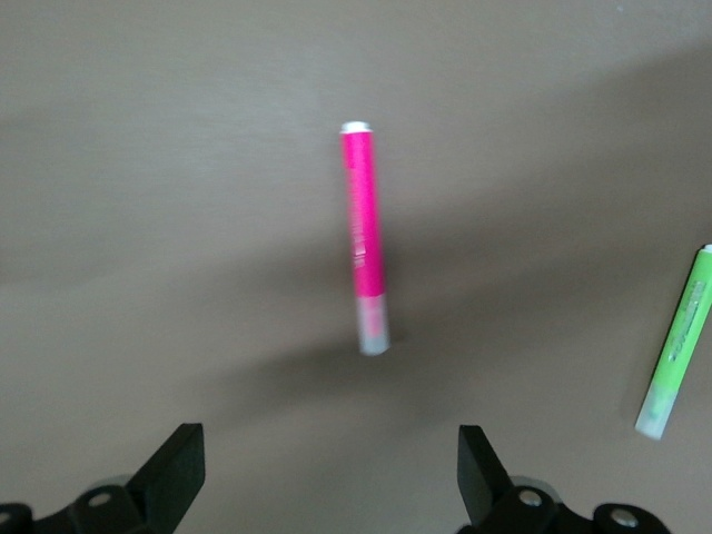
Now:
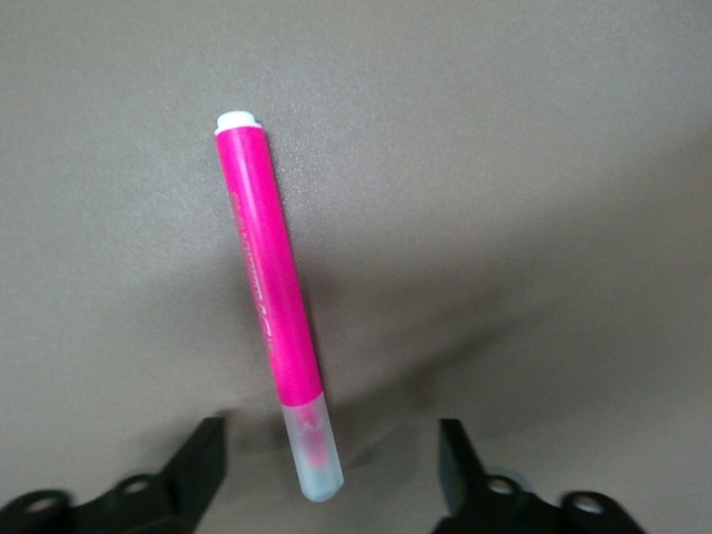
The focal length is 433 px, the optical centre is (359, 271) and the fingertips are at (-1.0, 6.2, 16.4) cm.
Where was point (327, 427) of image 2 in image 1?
[385, 314]
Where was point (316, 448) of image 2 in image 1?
[376, 324]
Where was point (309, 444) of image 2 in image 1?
[372, 321]
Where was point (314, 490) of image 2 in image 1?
[369, 348]
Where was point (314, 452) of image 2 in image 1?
[374, 326]
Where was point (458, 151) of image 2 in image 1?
[504, 152]
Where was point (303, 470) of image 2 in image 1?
[365, 335]
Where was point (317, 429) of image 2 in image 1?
[379, 314]
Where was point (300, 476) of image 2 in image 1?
[362, 339]
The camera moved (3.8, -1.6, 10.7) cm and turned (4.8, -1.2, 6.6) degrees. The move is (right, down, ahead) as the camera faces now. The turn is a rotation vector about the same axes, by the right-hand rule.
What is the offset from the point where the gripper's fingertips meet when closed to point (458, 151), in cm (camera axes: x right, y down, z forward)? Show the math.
Same point in image 1: (504, 152)
Lens distortion: too large to triangulate
Depth by eye ≈ 14.7 cm
Right of the camera = (x - centre x) * depth / focal length = (458 - 359) * 14.7 / 433 = 3.4 cm
Down from the camera = (y - centre y) * depth / focal length = (151 - 271) * 14.7 / 433 = -4.1 cm
From the fingertips = (right, down, depth) - fingertips = (3.4, -4.1, 14.7) - (-1.0, 6.2, 16.4) = (4.4, -10.3, -1.7) cm
Between the fingers? no
